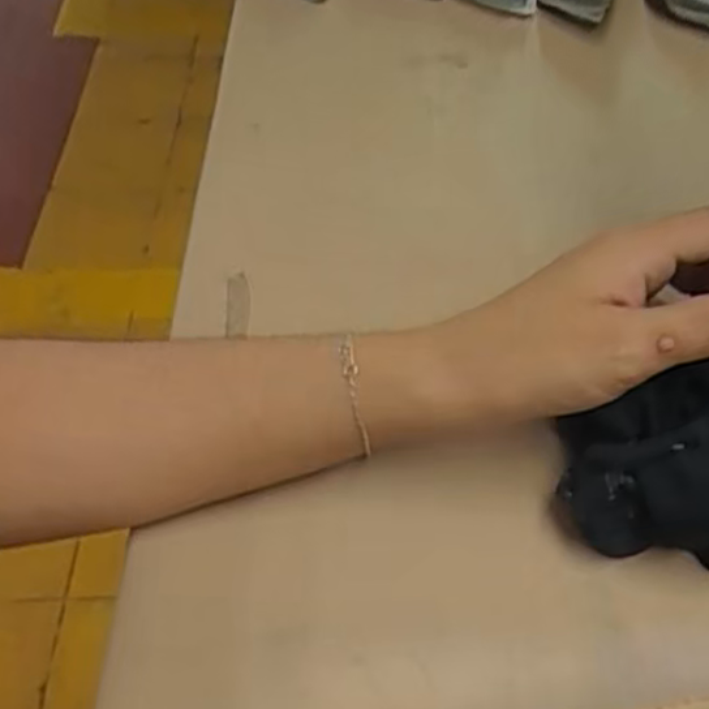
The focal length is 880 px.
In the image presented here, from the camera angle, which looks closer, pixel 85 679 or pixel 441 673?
pixel 441 673

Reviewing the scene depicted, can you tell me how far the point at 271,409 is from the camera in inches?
12.38

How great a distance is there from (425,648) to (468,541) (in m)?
0.043

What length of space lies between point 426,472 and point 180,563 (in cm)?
9.7

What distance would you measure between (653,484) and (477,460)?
0.077m

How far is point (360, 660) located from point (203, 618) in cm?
5.9

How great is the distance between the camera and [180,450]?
1.045ft

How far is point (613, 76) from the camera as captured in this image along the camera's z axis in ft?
1.627

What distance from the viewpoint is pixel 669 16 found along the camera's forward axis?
52.6cm

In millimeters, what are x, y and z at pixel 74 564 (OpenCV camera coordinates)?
(-353, 275, 1168)

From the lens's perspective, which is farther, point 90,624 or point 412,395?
point 90,624

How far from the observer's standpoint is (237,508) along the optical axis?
34.2 centimetres

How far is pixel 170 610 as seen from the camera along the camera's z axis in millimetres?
318

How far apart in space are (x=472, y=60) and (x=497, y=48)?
17 millimetres

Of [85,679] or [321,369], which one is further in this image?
[85,679]

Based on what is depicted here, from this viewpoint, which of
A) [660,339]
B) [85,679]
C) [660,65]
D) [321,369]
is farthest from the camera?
[85,679]

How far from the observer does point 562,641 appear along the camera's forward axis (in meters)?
0.293

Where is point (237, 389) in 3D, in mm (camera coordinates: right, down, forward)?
(-39, 13, 318)

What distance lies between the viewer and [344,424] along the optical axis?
0.311 meters

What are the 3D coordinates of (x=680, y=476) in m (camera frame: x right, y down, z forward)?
(0.108, 0.040, 0.275)

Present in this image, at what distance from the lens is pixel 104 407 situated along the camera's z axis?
1.041ft

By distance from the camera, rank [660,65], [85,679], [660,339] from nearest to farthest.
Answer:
[660,339]
[660,65]
[85,679]

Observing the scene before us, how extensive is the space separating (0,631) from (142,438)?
991 millimetres
